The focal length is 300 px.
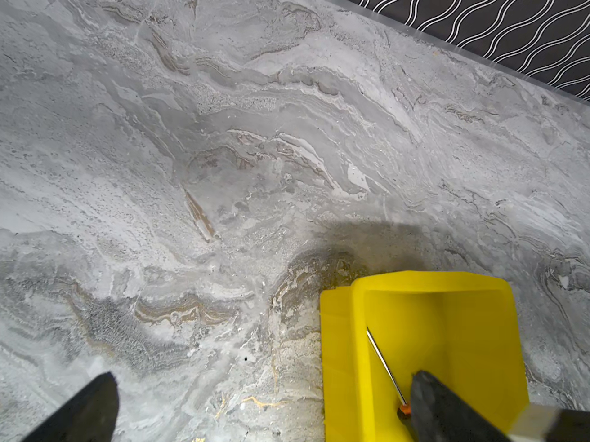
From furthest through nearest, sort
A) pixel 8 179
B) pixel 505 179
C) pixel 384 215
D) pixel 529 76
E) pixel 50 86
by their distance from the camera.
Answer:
1. pixel 529 76
2. pixel 505 179
3. pixel 384 215
4. pixel 50 86
5. pixel 8 179

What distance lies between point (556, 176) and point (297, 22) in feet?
1.523

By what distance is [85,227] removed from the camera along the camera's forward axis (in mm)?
236

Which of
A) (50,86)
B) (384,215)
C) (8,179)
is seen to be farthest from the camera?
(384,215)

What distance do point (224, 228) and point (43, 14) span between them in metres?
0.244

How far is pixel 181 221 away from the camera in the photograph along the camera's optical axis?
0.269 metres

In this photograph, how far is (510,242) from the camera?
445 mm

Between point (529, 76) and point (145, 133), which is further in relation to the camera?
point (529, 76)

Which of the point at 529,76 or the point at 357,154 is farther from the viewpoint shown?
the point at 529,76

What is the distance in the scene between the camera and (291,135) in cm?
33.5

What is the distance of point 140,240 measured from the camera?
252 millimetres

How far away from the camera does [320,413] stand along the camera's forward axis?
287 millimetres

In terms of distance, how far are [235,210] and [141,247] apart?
9.0 centimetres

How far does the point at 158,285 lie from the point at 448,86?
46.0 cm

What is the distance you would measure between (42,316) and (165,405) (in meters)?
0.115

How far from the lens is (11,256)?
0.212 metres

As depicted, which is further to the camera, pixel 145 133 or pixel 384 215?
pixel 384 215

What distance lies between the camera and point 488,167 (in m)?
0.458

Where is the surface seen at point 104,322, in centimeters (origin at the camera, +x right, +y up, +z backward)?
(-15.4, -7.6, -22.9)

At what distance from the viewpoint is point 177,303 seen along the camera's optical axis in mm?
254

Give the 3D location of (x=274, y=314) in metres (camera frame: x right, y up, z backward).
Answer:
(-0.021, -0.083, -0.287)

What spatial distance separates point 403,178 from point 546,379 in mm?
304

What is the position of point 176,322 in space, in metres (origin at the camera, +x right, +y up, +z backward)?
(-0.102, -0.082, -0.251)
